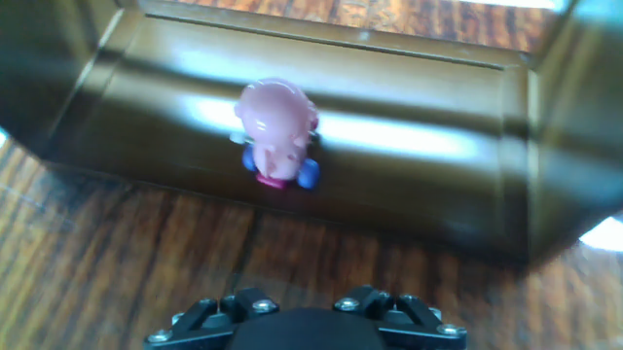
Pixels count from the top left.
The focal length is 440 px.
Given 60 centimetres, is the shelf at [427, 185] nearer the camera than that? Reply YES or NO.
YES.

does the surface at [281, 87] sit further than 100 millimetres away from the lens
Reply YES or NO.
YES.

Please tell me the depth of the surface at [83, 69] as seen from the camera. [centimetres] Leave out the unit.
41

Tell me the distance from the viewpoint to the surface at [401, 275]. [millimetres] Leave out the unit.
336

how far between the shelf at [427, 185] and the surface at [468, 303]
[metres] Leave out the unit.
0.09

